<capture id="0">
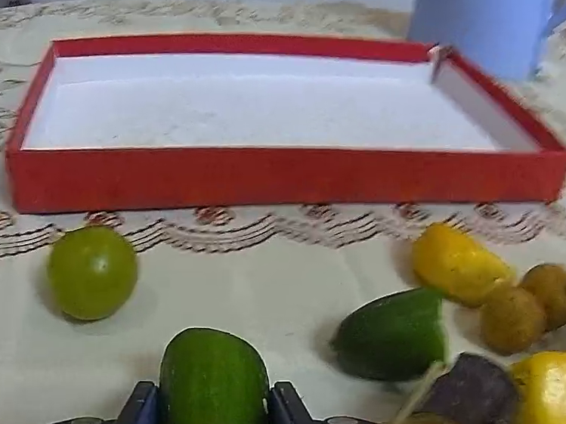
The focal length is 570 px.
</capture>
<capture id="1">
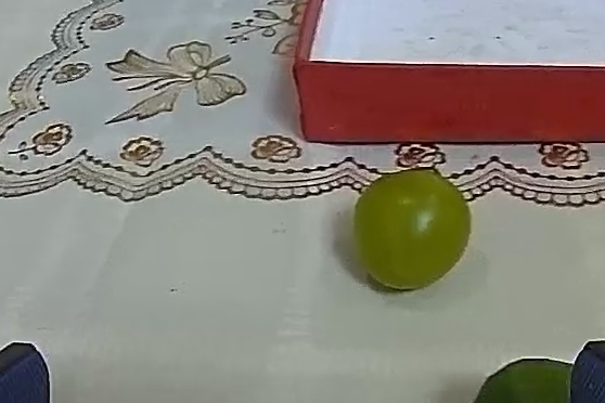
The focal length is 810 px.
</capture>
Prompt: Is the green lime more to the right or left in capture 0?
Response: Left.

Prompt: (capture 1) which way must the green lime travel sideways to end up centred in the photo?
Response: Left.

